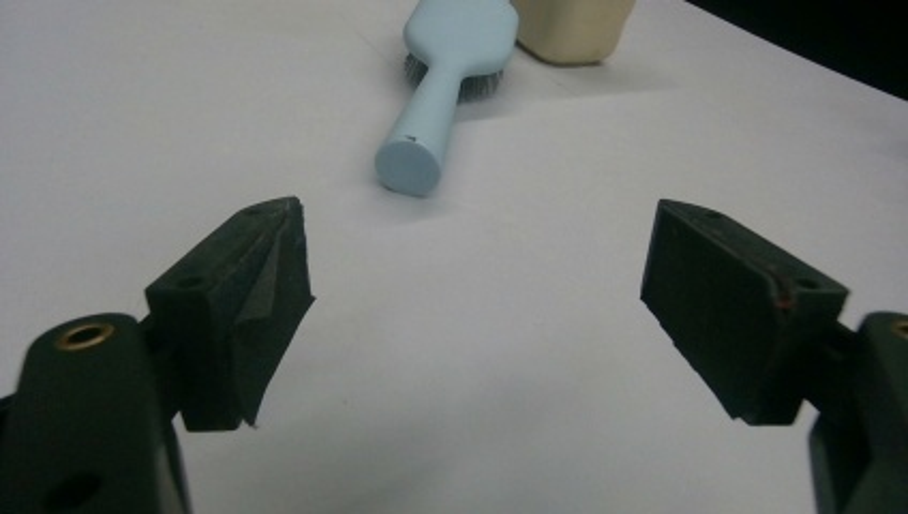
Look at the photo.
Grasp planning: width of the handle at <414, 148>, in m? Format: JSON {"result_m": 0.025}
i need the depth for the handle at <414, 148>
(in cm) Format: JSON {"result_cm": 20.1}
